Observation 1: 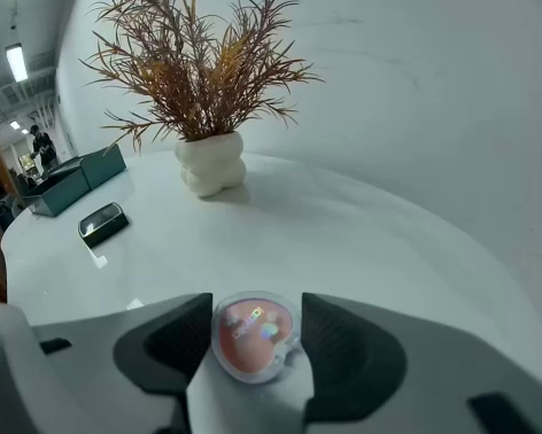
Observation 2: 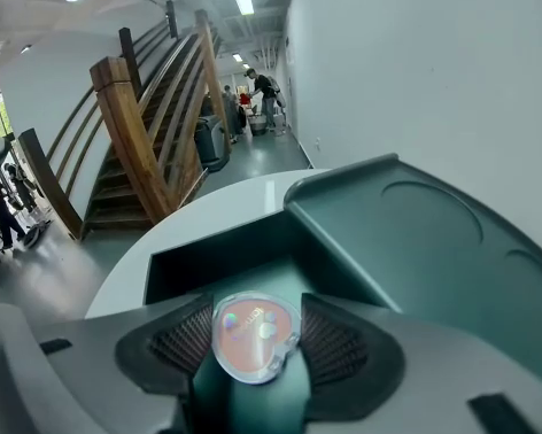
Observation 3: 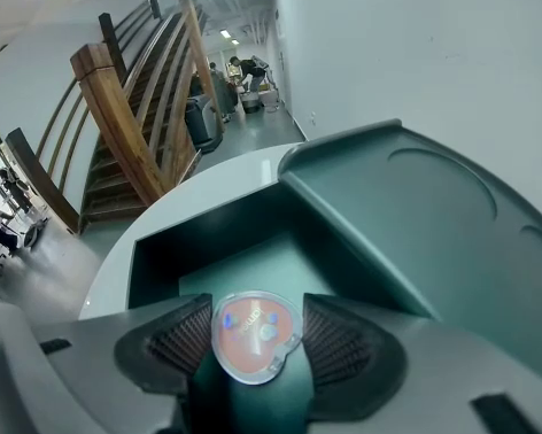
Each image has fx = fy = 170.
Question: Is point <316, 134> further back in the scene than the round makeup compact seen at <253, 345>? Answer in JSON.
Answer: {"answer": true}

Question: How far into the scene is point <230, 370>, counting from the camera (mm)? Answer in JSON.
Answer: {"answer_mm": 77}

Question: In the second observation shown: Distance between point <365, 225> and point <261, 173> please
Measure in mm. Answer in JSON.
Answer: {"answer_mm": 2099}

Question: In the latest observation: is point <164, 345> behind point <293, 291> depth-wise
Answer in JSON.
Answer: {"answer": false}

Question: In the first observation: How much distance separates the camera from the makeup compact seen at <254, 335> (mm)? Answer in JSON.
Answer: {"answer_mm": 86}

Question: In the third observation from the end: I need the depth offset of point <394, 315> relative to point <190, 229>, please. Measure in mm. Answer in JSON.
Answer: {"answer_mm": -124}

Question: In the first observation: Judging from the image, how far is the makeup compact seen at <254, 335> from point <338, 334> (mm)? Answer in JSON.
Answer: {"answer_mm": 46}

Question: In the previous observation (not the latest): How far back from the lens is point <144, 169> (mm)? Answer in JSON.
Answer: {"answer_mm": 858}

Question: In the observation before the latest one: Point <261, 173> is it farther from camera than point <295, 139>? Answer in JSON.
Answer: {"answer": false}

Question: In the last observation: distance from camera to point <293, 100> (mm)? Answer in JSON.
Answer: {"answer_mm": 2257}

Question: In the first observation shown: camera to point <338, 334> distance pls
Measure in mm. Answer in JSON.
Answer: {"answer_mm": 66}

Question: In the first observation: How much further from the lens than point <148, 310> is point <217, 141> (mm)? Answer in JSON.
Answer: {"answer_mm": 142}

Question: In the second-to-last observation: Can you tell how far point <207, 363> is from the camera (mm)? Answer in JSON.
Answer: {"answer_mm": 107}

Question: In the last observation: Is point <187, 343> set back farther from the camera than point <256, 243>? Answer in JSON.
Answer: {"answer": false}

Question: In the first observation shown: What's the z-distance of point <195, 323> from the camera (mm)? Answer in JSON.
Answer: {"answer_mm": 75}

